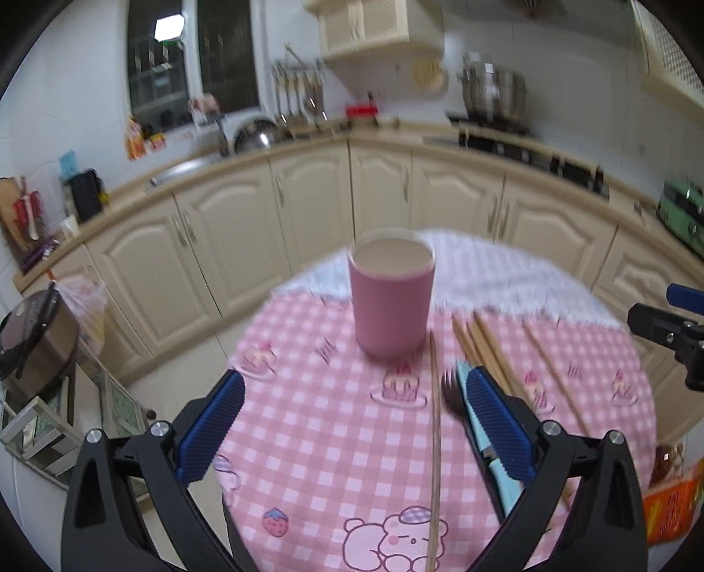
The pink cup at pixel [392, 265] length (cm)? Number only.

13.3

I need the width of the pink cup at pixel [392, 265]. Measure in cm. Number only.

7.4

